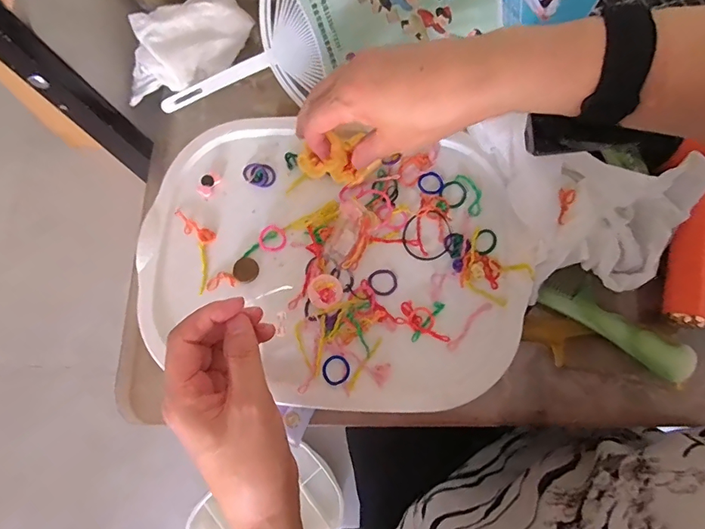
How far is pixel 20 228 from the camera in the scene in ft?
4.645

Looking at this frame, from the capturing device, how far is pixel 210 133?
408mm

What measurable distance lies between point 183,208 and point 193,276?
0.061 meters

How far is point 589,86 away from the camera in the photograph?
24.5cm

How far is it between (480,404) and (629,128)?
0.219 m

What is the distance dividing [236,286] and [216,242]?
4.6 cm

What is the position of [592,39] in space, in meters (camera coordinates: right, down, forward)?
(0.128, -0.120, 0.241)

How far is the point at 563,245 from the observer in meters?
0.363

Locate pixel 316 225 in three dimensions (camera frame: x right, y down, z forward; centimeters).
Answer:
(-3.1, -3.3, 37.9)

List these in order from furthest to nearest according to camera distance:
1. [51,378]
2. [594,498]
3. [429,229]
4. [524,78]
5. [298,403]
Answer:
[51,378] > [429,229] > [298,403] > [594,498] > [524,78]

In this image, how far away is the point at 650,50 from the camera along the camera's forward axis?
0.768 ft

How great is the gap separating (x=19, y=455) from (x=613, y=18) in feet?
4.867

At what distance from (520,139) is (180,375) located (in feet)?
0.937

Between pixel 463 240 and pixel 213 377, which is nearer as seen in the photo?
pixel 213 377

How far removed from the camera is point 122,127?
1.474 ft

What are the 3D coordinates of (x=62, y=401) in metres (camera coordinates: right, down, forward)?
(-0.811, 0.384, 1.259)

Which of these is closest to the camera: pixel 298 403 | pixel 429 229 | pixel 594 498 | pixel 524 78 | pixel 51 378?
pixel 524 78

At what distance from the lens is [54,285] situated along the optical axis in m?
1.453

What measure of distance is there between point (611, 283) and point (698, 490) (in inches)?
6.89

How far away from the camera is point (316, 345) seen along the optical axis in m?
0.358

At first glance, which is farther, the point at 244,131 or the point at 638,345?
the point at 244,131

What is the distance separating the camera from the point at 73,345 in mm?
1292
